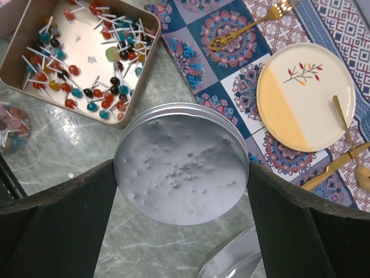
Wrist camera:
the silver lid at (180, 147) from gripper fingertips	0.9 inches
